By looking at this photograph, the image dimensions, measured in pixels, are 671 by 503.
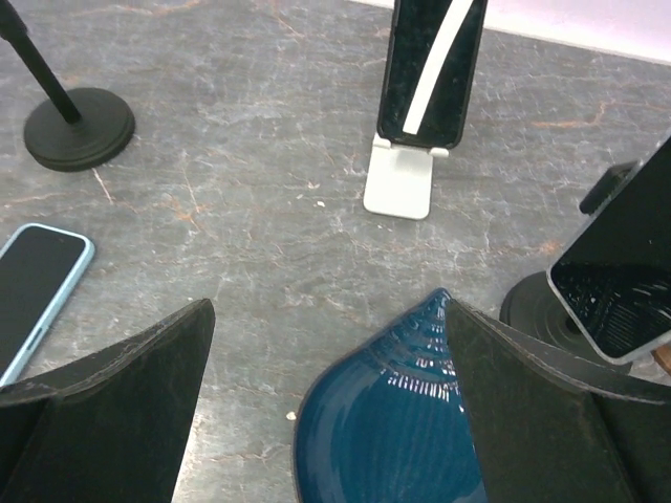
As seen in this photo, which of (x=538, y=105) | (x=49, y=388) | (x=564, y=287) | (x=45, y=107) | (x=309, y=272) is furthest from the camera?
(x=538, y=105)

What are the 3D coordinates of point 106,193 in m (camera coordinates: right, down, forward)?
(-0.232, -0.060, 0.415)

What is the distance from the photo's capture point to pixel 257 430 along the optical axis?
1.042 ft

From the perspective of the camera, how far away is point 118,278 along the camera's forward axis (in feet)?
1.222

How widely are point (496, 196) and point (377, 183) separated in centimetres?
12.6

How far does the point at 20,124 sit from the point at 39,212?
0.131 metres

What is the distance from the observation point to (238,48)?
525 mm

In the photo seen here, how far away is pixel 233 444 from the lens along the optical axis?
0.312 meters

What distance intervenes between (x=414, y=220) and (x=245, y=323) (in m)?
0.191

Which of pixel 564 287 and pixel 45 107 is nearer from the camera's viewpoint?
pixel 564 287

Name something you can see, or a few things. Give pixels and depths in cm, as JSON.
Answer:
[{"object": "black stand", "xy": [521, 305], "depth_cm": 35.7}, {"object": "blue plate", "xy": [419, 419], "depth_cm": 30.8}, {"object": "white stand", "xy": [398, 183], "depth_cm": 42.3}]

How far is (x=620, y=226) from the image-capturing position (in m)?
0.223

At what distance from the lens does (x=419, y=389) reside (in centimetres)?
31.8

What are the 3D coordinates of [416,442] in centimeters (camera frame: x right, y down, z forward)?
(6.1, 14.1, 30.1)

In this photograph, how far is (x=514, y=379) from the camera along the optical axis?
0.307ft

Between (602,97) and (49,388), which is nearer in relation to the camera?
(49,388)

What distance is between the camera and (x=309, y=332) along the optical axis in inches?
13.99

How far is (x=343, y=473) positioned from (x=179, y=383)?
8.35 inches
